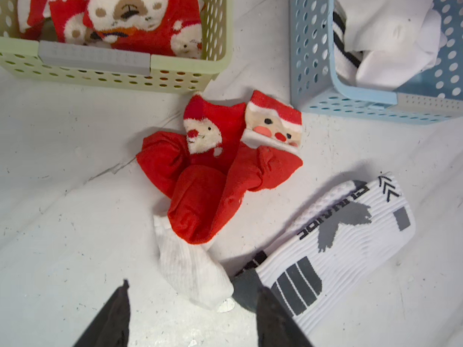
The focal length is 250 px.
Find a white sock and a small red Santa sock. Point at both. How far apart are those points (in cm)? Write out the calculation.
White sock: at (351, 235), depth ≈ 27.2 cm
Small red Santa sock: at (266, 162), depth ≈ 22.9 cm
Offset in the image plane ≈ 12.7 cm
Depth offset = 27.2 − 22.9 = 4.3 cm
Distance = √(offset in the image plane² + depth offset²) = √(12.7² + 4.3²) = 13.4 cm
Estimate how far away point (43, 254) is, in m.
0.235
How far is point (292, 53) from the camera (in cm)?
30.1
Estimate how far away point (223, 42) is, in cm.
21.4
